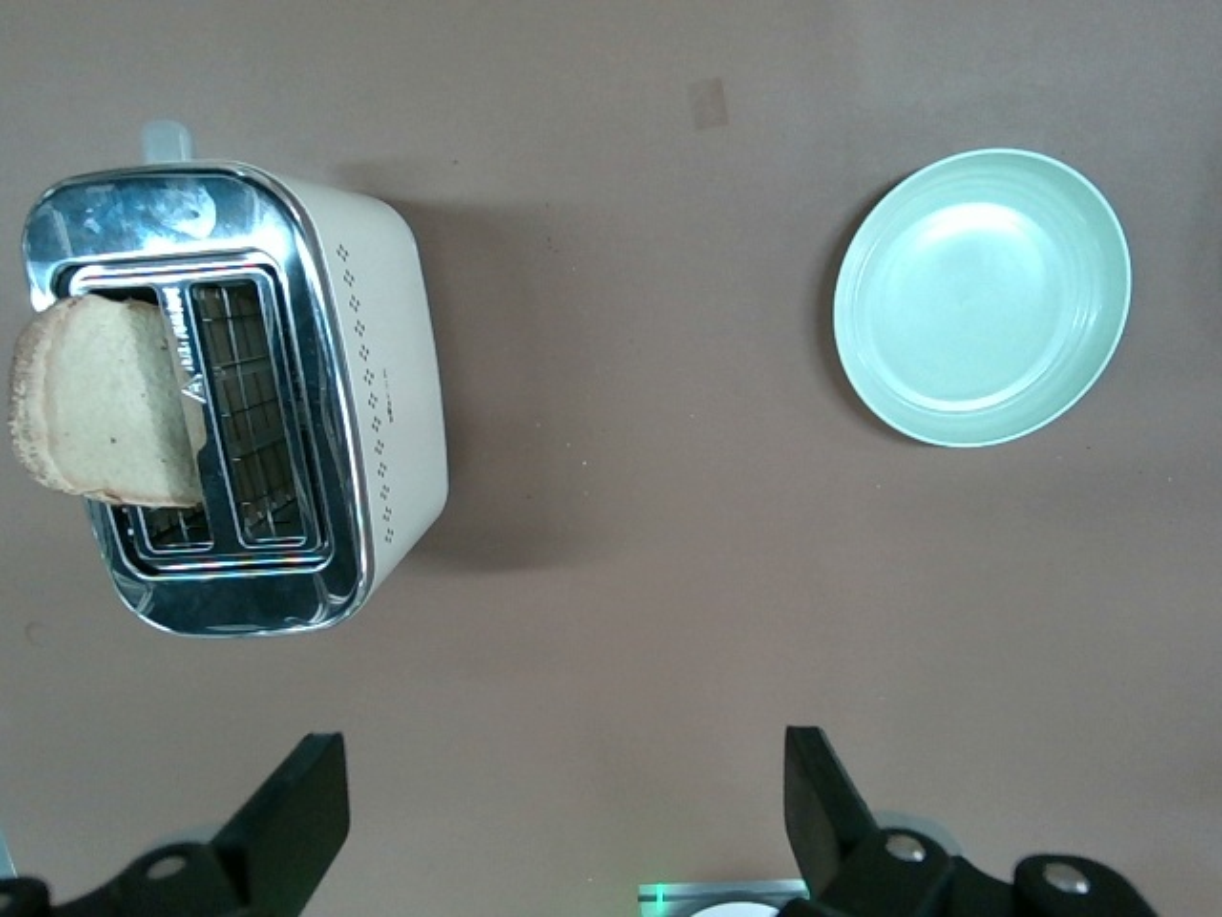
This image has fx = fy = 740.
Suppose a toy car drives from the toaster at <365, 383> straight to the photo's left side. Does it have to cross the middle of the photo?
No.
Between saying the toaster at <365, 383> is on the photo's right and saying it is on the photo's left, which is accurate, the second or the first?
The second.
